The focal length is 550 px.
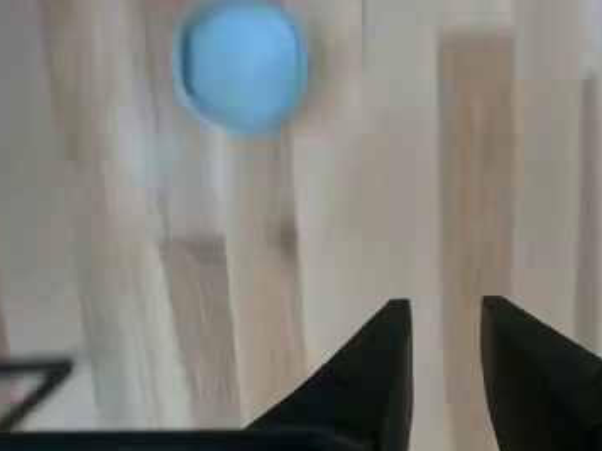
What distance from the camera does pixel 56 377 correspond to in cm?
36.0

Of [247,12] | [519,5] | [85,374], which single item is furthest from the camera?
[85,374]

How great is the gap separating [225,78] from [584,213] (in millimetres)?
233

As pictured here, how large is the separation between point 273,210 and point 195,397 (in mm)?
130

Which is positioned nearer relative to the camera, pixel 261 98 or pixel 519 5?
pixel 261 98

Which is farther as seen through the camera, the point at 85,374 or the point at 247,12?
the point at 85,374

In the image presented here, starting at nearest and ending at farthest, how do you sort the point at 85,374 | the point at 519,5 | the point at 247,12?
the point at 247,12, the point at 519,5, the point at 85,374

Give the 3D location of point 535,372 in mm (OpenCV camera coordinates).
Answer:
(31, 20, 69)

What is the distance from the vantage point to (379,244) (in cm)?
33.9

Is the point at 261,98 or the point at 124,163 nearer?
the point at 261,98

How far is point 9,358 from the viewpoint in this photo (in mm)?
360

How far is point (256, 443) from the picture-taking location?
3.6 cm

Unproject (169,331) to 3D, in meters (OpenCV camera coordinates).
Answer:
(-0.078, 0.066, 0.354)

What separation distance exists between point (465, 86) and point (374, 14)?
6.8 centimetres

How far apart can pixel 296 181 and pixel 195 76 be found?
0.09m

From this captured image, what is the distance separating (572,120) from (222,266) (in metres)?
0.23

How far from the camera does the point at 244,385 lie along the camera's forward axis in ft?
1.18

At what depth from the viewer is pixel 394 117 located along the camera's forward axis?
32.4cm

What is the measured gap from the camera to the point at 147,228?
0.34 metres

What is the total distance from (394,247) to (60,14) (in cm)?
22.9

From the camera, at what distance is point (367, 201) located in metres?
0.33

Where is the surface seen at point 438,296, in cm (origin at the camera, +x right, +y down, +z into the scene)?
(8.9, 4.6, 34.3)

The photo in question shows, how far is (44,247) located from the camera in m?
0.35
